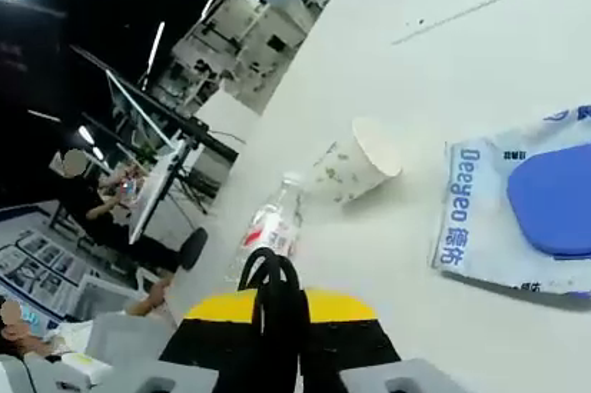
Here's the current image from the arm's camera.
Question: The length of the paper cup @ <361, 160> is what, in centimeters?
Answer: 9.0 cm

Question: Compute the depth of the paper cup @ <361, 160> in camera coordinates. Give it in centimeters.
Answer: 27.1 cm

